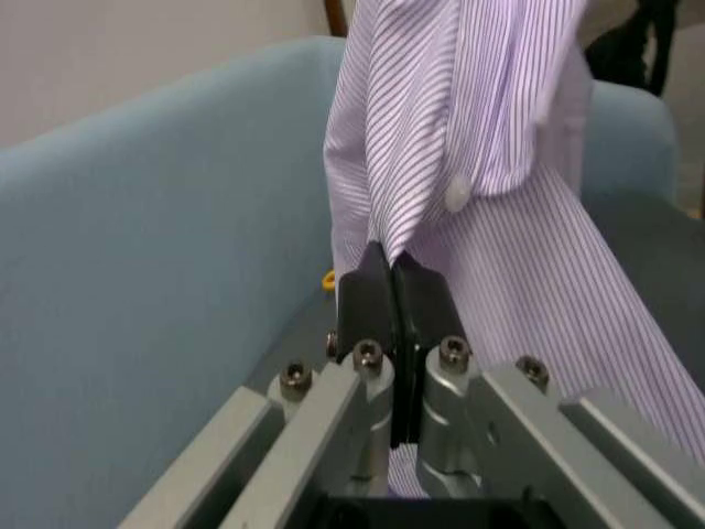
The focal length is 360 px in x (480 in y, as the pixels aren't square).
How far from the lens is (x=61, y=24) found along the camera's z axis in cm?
46.8

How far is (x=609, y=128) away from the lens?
535 mm

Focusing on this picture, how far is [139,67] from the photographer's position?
56.0cm

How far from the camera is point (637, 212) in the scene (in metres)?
0.529

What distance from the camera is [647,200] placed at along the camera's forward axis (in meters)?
0.538

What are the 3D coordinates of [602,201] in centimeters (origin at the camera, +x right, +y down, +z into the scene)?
(40.9, -7.9, 57.3)

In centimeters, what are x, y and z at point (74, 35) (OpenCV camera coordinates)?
(-36.9, -23.4, 48.1)

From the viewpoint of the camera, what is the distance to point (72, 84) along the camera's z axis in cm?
48.3

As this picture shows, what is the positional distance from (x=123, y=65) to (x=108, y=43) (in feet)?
0.088

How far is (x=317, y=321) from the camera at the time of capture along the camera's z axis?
61.7cm

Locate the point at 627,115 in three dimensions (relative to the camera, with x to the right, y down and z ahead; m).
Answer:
(0.408, -0.166, 0.519)

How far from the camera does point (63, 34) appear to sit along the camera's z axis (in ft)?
1.545

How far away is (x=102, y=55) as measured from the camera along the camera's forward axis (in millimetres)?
511
